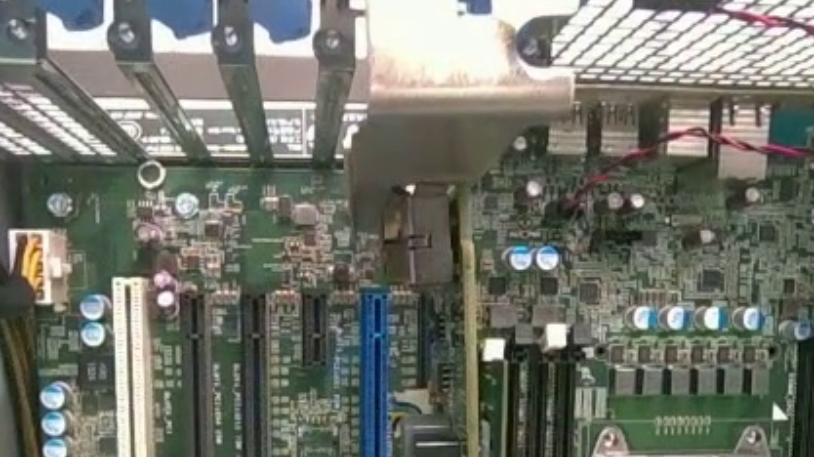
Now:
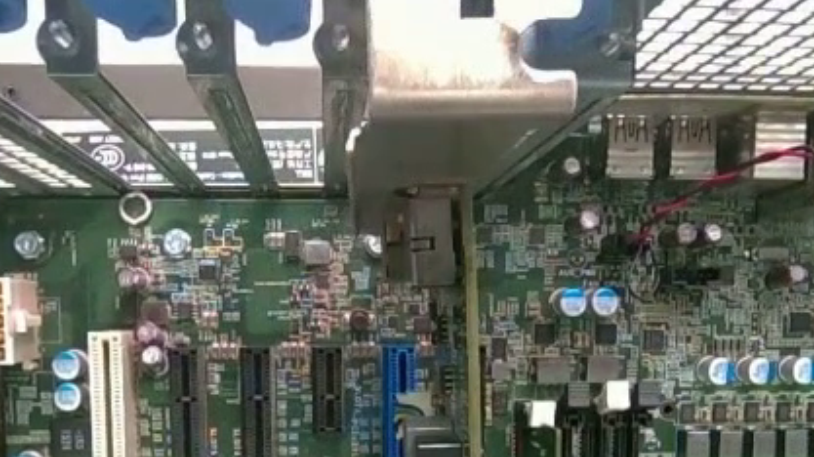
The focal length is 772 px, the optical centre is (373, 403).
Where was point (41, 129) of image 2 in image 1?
[93, 105]
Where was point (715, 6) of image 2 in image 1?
[617, 17]
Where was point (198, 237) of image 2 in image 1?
[204, 200]
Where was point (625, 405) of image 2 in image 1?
[562, 344]
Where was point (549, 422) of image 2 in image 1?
[499, 357]
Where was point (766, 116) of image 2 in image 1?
[676, 103]
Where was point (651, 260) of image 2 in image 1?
[586, 225]
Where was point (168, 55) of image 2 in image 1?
[202, 48]
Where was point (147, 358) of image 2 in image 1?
[161, 301]
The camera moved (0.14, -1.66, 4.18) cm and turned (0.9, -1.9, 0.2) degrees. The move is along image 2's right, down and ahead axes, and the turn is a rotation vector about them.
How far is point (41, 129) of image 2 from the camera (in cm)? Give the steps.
In image 1: (93, 105)
Lens distortion: small
Corrected for the turn = (93, 105) rotated by (-0.9, 1.9, -0.2) degrees = (122, 123)
Parallax in x = 122 - 41 = 81 px
Pixels from centre = 122 - 373 = -251 px
Depth = (focal length * move right - pixels from centre * move ahead) / parallax = (772 * 0.14 - (-251) * 4.18) / 81 = (108.08 - (-1049.18)) / 81 = 1157.26 / 81 = 14.3 cm
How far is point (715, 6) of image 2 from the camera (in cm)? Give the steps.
In image 1: (617, 17)
Lens distortion: small
Corrected for the turn = (617, 17) rotated by (-0.9, 1.9, -0.2) degrees = (642, 27)
Parallax in x = 642 - 715 = -73 px
Pixels from centre = 642 - 373 = 269 px
Depth = (focal length * move right - pixels from centre * move ahead) / parallax = (772 * 0.14 - 269 * 4.18) / (-73) = (108.08 - 1124.42) / (-73) = -1016.34 / (-73) = 13.9 cm
